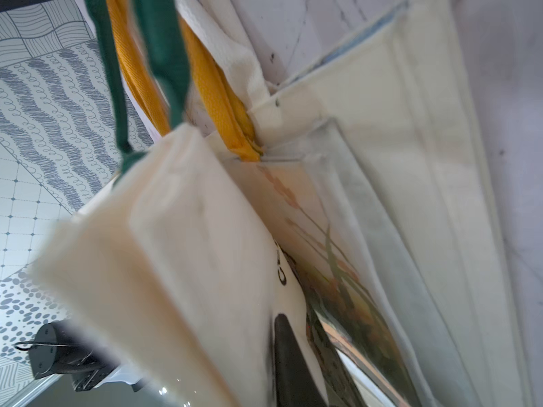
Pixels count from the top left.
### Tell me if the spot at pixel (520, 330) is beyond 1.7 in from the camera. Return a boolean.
True

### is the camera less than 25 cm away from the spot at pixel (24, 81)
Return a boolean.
False

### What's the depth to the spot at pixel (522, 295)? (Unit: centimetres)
Approx. 8.7 cm

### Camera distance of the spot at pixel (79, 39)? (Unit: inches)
Approx. 17.6 in

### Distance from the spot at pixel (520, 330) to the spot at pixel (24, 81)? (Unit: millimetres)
Approx. 721 mm

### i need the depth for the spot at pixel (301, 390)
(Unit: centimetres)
Approx. 6.3 cm

